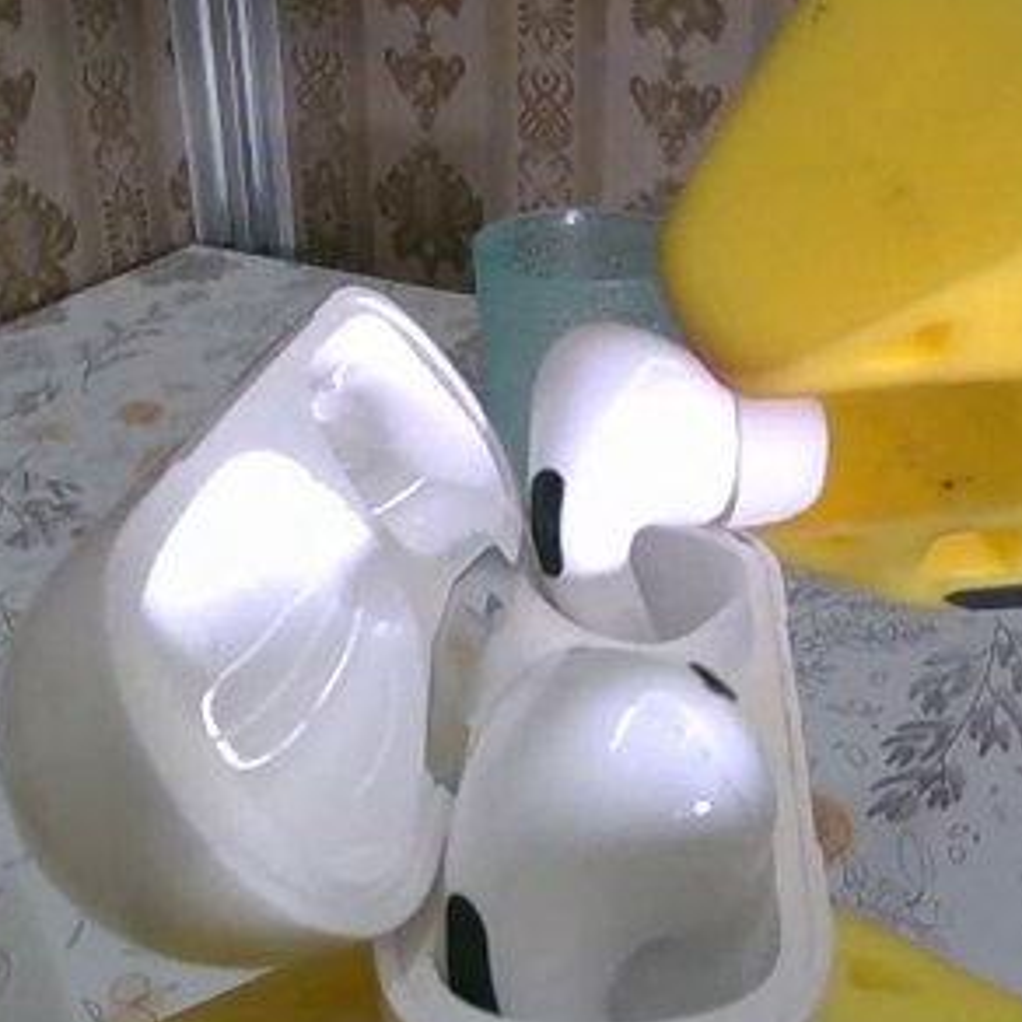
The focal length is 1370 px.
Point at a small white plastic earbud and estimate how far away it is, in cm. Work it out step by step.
Position in the image: (610, 859)
Opposite edges: (449, 836), (771, 836)
Size in pixels = 771 - 449 = 322 px
Physical size ~ 1.5 cm
Depth = focal length * physical size / size in pixels = 1370 * 1.5 / 322 = 6.4 cm
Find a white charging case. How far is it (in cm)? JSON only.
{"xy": [250, 673], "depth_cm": 6.1}
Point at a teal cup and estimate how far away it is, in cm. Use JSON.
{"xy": [568, 288], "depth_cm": 42.6}
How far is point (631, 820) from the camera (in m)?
0.059
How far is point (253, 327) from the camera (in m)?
0.648
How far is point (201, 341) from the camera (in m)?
0.633
